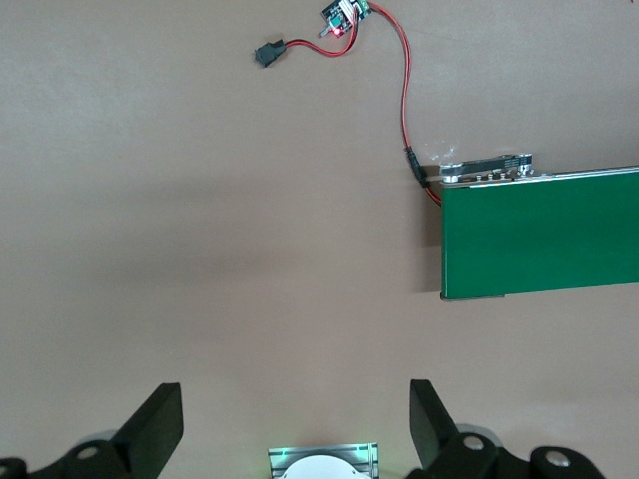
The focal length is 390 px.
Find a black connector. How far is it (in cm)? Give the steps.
Position in the image: (267, 54)
Edges: (257, 61), (283, 41)
Apparent size = √((283 − 257)² + (61 − 41)²) = 33 px
Real size ≈ 3.8 cm
Distance = focal length × real size / apparent size = 390 × 3.8 / 33 = 44.9 cm
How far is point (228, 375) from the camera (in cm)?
63.6
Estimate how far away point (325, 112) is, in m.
0.500
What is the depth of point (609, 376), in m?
0.633
